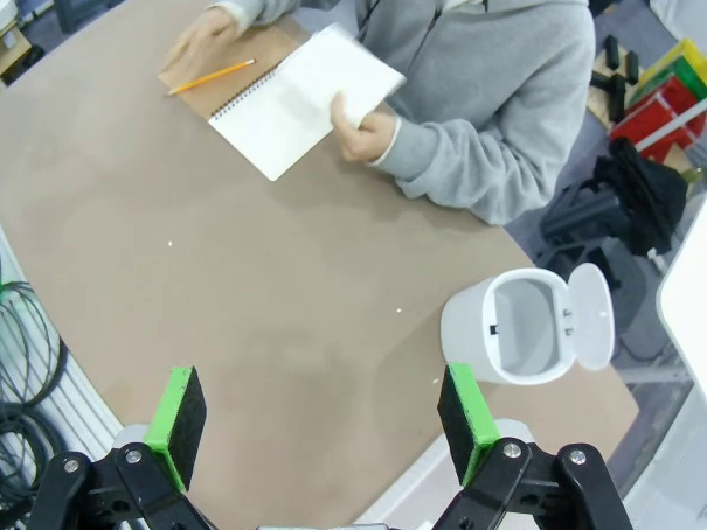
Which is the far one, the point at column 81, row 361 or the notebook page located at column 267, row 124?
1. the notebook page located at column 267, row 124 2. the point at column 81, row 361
1
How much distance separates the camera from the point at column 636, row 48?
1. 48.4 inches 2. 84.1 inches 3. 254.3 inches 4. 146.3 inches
2
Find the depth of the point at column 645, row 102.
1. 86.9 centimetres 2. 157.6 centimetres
2
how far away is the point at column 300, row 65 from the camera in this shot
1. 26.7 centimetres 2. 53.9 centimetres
2
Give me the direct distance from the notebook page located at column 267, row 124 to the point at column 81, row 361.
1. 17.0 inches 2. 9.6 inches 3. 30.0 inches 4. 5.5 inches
1
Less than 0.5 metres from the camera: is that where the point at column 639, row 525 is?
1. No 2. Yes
1
